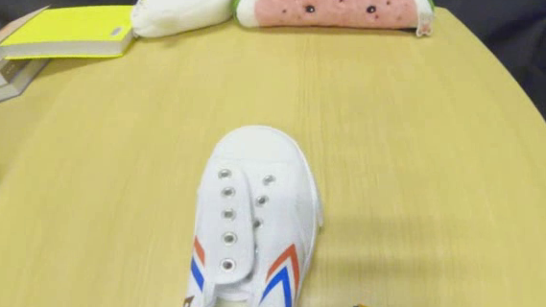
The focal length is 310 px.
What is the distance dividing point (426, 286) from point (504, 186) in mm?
130

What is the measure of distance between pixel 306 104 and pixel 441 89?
6.21 inches

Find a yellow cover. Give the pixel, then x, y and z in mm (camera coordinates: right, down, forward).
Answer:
(51, 34), at (-415, -277, 425)

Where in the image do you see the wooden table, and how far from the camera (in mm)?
(444, 200), 220 mm

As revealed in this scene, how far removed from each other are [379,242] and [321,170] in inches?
3.28

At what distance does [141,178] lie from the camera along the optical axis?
27.0 cm

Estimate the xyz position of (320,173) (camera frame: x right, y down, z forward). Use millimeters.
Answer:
(40, 18, 254)

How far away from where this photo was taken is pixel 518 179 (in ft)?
0.717

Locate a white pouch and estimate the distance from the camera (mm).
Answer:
(186,1), 414 mm

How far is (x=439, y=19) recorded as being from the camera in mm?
421

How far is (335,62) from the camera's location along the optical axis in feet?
1.171

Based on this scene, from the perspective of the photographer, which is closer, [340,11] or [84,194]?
[84,194]

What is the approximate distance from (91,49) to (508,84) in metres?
0.635

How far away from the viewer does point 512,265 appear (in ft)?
0.560

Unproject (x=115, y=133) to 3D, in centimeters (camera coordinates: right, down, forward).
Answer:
(-17.8, -3.0, 31.9)

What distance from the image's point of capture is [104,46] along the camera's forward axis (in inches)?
17.38

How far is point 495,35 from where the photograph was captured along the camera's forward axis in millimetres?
650

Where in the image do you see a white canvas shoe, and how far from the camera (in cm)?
(252, 257), 15.8 cm

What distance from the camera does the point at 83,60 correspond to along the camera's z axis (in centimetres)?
47.8

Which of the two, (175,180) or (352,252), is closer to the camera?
(352,252)

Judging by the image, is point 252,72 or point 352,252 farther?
point 252,72
